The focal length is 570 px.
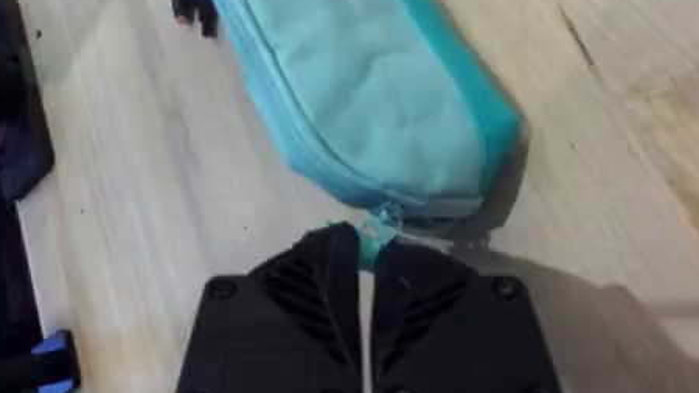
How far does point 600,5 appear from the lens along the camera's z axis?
23.1 centimetres

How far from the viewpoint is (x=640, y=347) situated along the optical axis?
0.215 metres

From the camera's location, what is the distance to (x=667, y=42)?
0.216 meters

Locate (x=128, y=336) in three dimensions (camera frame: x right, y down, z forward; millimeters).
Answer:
(-154, 98, 399)

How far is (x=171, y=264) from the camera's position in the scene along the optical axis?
377 millimetres

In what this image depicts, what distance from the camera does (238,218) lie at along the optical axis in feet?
1.130

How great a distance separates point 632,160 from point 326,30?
0.131 metres

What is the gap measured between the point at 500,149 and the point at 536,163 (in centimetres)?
2.8

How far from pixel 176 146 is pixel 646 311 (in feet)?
0.963

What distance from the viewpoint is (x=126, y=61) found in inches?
16.53

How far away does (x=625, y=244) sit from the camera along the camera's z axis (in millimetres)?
221

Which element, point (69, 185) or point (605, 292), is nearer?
point (605, 292)

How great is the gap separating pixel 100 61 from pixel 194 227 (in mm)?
171

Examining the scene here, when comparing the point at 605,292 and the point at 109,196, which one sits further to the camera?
the point at 109,196

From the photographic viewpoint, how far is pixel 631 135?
0.727ft

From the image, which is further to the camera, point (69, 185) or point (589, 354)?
point (69, 185)

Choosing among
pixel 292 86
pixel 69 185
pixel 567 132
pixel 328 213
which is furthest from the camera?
pixel 69 185

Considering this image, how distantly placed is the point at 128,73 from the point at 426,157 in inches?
11.33

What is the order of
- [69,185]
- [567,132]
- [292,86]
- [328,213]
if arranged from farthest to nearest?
[69,185] > [328,213] > [567,132] > [292,86]

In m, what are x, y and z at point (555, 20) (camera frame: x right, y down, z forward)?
(0.088, -0.075, 0.242)

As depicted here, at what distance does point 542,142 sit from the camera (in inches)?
9.51

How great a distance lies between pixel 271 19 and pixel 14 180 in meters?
0.369

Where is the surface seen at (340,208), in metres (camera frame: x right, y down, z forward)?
(-0.004, 0.007, 0.300)
